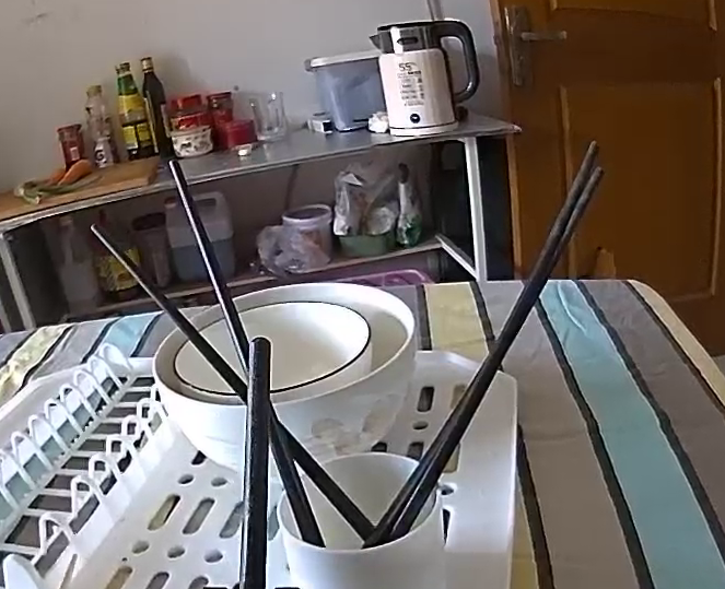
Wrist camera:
depth to the black chopstick at pixel (254, 473) ... 6 in
nearer the camera, the kettle at pixel (418, 74) or the striped tablecloth at pixel (664, 582) ... the striped tablecloth
distance from camera to the spot at pixel (667, 54) ... 60 in
closer to viewer the white cup at pixel (369, 555) vs the spot at pixel (117, 6) ... the white cup at pixel (369, 555)
depth at the spot at pixel (56, 423) ... 19 in
